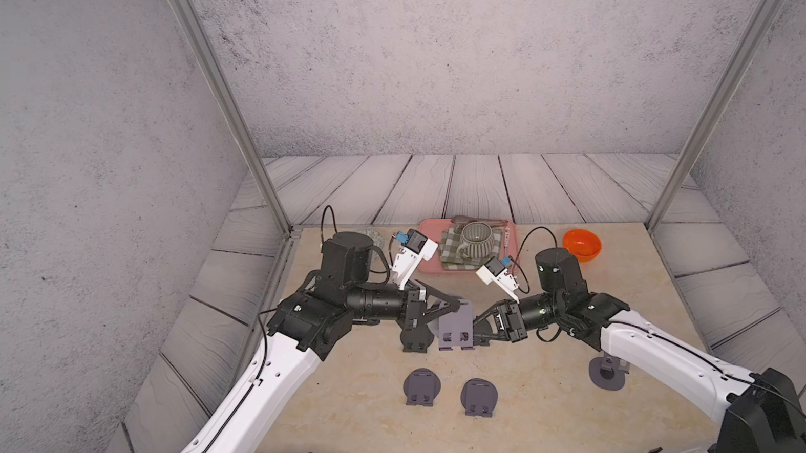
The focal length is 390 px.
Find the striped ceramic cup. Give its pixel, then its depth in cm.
(478, 244), 108.1 cm
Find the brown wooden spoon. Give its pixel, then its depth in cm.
(461, 219), 124.0 cm
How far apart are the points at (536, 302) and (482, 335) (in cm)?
11.1
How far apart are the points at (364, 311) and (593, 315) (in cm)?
34.7
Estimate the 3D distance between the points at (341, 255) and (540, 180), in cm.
80.4
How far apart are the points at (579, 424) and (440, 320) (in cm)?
45.7
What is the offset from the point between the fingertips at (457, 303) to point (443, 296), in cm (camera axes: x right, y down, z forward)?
-2.2, -1.4, -1.8
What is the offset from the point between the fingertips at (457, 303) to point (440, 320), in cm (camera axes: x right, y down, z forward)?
-2.7, 2.8, -0.4
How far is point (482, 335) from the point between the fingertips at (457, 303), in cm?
9.1
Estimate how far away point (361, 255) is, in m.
0.52
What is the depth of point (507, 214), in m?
1.25
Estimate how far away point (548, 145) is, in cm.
105.8
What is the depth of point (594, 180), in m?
1.16
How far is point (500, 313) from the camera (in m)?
0.66
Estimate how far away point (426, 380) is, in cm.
90.1
